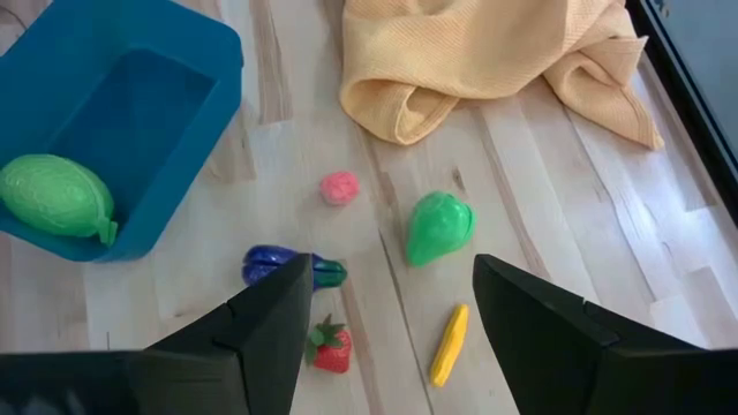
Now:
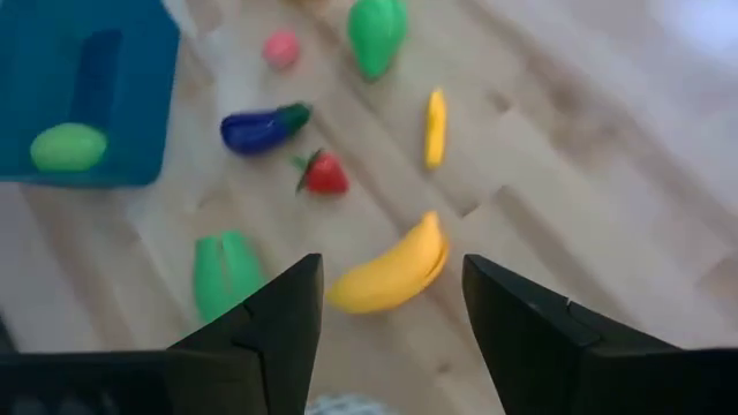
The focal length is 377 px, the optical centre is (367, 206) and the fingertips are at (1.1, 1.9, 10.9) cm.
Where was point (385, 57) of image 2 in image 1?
[433, 253]
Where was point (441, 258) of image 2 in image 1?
out of view
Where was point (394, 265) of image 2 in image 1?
out of view
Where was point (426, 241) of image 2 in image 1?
out of view
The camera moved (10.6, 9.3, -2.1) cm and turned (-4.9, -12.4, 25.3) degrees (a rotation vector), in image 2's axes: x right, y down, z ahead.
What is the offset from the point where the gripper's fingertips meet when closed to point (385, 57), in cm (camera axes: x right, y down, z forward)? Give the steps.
In image 1: (433, 253)
Lens distortion: small
With the camera's turn undone = (433, 253) rotated by (4.9, 12.4, -25.3) degrees = (527, 170)
Disparity in x = 527 − 385 = 142 px
Pixels from centre = 527 − 367 = 160 px
Depth = (focal length × move right − pixels from centre × move ahead) / disparity = (377 × 10.6 − 160 × (-2.1)) / 142 = (3996.2 − (-336)) / 142 = 4332.2 / 142 = 30.5 cm
Right of the camera = (x − centre x) × depth / focal length = (385 − 367) × 30.5 / 377 = 1.5 cm
Down from the camera = (y − centre y) × depth / focal length = (57 − 206) × 30.5 / 377 = -12.1 cm
Offset = (right, down, depth) − fingertips = (1.5, -12.1, 30.5) − (1.1, 1.9, 10.9) = (0.4, -14.0, 19.6) cm
Between the fingers? no
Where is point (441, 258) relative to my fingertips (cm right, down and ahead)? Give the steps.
In image 1: out of view, so can't triangulate
Estimated depth ≈ 26.2 cm
Right of the camera = (x − centre x) × depth / focal length = (441 − 367) × 26.2 / 377 = 5.1 cm
Down from the camera = (y − centre y) × depth / focal length = (258 − 206) × 26.2 / 377 = 3.6 cm
Offset = (right, down, depth) − fingertips = (5.1, 3.6, 26.2) − (1.1, 1.9, 10.9) = (4.0, 1.7, 15.3) cm
Between the fingers? no
